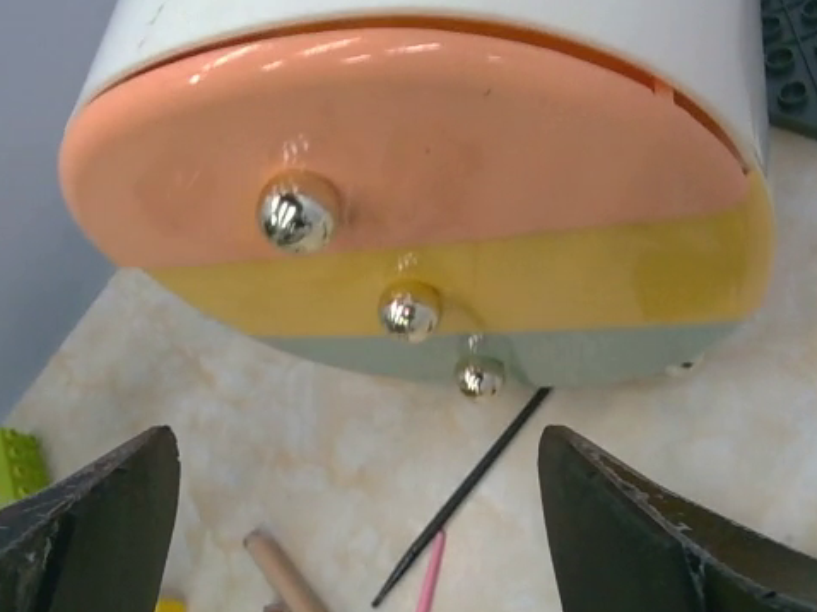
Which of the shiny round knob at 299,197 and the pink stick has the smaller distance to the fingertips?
The nearer one: the shiny round knob.

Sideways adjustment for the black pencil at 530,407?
8.0 centimeters right.

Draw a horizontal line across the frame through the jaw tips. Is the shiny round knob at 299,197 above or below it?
In the frame, the shiny round knob at 299,197 is above the jaw tips.

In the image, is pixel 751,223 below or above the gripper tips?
In the image, pixel 751,223 is above the gripper tips.

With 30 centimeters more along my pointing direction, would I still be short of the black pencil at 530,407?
Nope

